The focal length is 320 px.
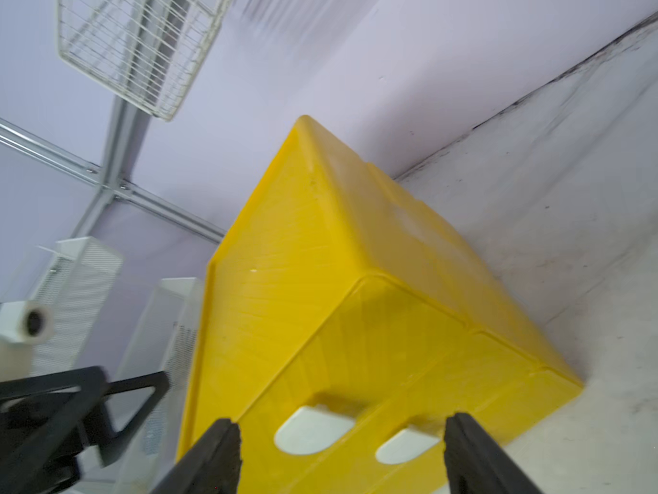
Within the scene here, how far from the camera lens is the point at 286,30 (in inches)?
14.64

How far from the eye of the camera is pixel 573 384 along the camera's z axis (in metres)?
0.222

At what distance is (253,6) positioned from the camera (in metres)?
0.359

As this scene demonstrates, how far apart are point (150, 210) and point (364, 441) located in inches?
27.32

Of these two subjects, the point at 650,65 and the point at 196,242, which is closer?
the point at 650,65

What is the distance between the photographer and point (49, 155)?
2.025ft

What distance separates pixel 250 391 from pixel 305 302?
5.2cm

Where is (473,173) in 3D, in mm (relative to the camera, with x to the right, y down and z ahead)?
(184, -87, 403)

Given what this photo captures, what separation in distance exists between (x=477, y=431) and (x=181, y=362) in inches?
23.38

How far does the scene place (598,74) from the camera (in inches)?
12.51

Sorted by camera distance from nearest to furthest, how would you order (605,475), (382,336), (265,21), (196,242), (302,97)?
(382,336), (605,475), (265,21), (302,97), (196,242)

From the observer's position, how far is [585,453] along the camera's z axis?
219mm

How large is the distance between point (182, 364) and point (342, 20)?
0.552 m

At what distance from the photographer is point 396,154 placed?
48.6 centimetres

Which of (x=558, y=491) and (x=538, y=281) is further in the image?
(x=538, y=281)

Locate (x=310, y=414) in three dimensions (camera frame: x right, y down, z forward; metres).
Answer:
(-0.009, 0.074, 0.154)

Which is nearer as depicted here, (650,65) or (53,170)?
(650,65)

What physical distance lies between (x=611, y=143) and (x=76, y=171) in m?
0.828

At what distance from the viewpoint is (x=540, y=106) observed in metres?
0.359

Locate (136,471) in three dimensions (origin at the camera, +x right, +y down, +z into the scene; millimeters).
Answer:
(-291, 317, 497)

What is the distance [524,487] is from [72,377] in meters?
0.255

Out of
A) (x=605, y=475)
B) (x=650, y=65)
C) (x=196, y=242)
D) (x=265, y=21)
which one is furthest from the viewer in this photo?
(x=196, y=242)

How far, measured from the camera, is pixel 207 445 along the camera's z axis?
81 mm
